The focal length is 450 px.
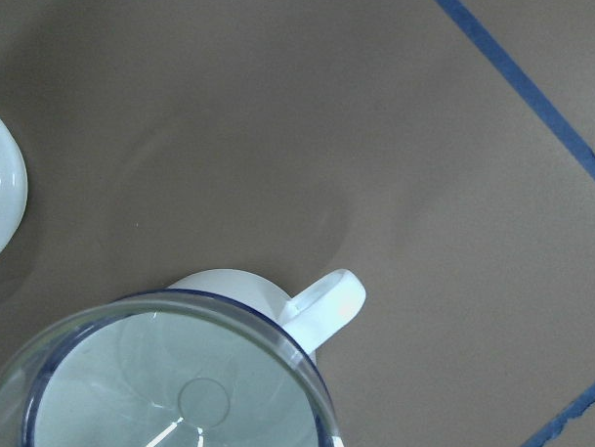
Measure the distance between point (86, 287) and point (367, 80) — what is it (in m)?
0.190

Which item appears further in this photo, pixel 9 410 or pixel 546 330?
pixel 546 330

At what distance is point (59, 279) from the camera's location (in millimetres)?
251

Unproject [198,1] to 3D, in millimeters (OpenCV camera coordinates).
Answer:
(-53, -119, 243)

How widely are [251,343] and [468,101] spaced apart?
17.2 centimetres

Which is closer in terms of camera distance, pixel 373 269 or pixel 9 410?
pixel 9 410

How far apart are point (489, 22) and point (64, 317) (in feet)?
0.920

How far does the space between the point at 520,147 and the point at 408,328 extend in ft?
0.375

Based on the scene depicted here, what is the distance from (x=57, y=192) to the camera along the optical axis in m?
0.249

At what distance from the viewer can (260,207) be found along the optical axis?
247mm

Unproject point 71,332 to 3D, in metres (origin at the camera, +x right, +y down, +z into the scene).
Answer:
(-0.081, 0.039, 0.164)

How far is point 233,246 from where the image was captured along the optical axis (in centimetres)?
24.8

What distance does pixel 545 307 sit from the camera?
245 mm

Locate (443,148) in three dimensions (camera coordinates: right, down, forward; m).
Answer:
(0.078, -0.040, 0.243)

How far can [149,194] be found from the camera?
0.248 metres

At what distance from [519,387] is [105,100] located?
0.902 feet

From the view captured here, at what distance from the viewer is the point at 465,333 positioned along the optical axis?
0.247 metres

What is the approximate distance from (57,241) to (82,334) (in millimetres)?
105

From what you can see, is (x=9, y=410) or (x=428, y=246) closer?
(x=9, y=410)

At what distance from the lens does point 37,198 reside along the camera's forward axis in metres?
0.250

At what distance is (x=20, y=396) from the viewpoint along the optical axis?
0.562 ft
